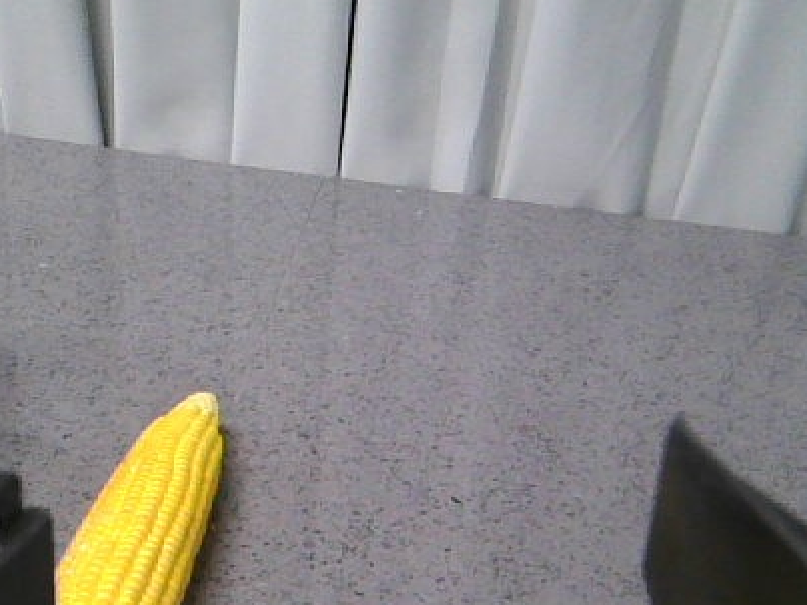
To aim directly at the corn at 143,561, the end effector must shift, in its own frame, down.
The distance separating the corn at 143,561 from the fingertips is 0.28m.
